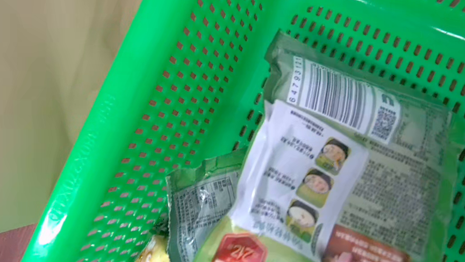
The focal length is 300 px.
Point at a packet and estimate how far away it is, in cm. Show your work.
Pixel: (336, 220)
Edges: (237, 188), (441, 260)
Size in pixels = sqrt((441 - 237)^2 + (260 - 188)^2) = 216 px
Real size: about 10.6 cm
Distance from the camera = focal length * real size / size in pixels = 300 * 10.6 / 216 = 14.7 cm
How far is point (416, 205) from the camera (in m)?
0.155
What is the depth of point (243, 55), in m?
0.197
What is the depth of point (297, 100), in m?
0.155
